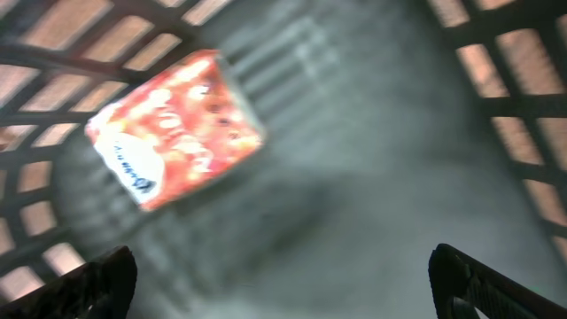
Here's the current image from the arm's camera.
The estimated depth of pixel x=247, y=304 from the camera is 18.6 centimetres.
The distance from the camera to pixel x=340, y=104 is 15.7 centimetres.
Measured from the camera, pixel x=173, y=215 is 17.6 centimetres away.
